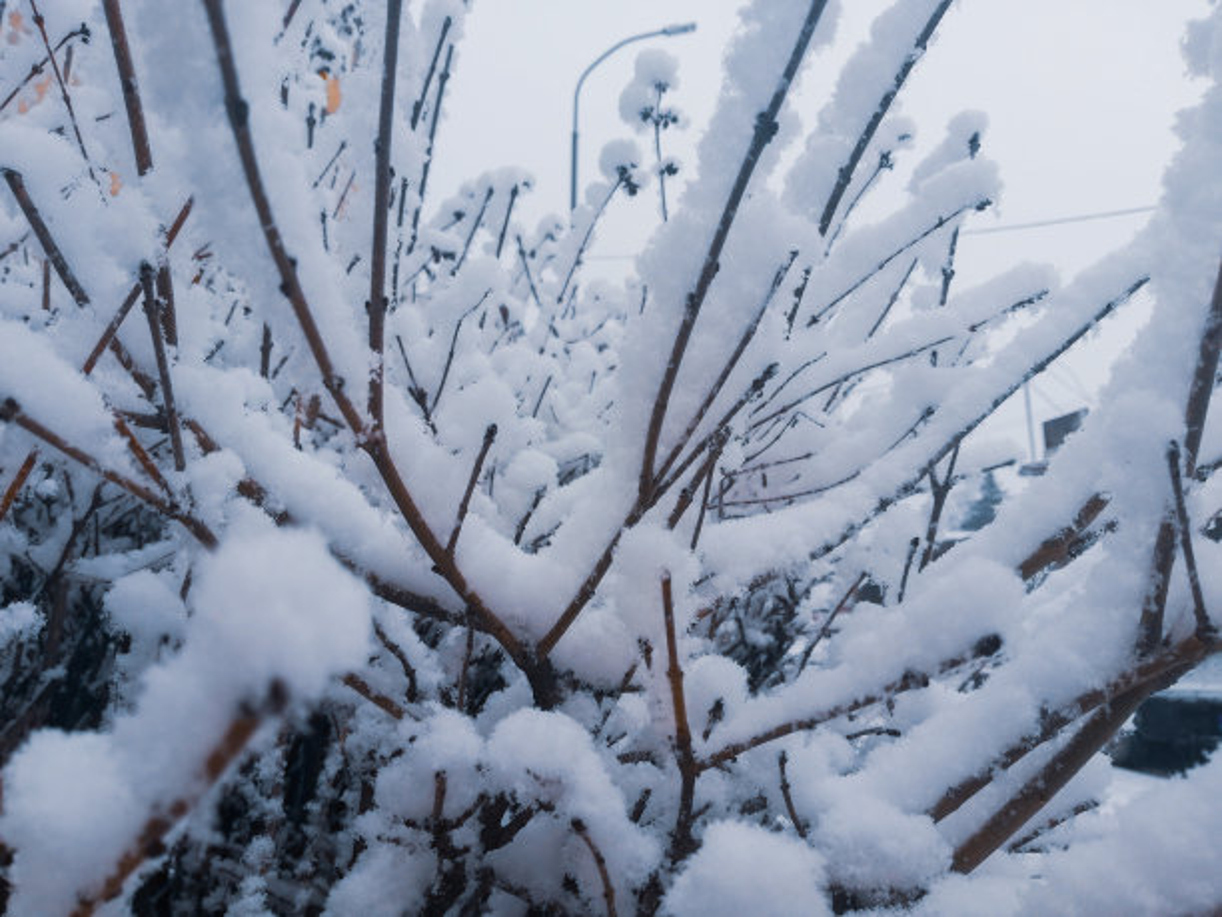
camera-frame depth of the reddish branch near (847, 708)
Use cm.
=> 44.9 cm
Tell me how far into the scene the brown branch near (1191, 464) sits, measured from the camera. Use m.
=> 0.464 m
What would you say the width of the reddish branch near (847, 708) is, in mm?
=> 4 mm
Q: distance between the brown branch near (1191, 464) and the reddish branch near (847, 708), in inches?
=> 8.3 in
